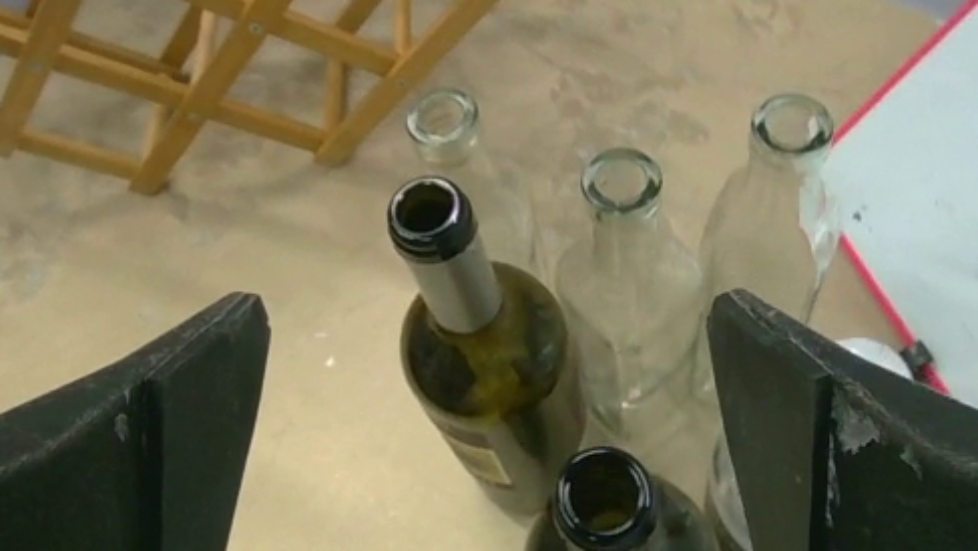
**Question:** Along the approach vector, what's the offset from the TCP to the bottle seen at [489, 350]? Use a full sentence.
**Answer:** The along-axis distance from the fingertips to the bottle seen at [489, 350] works out to 93 mm.

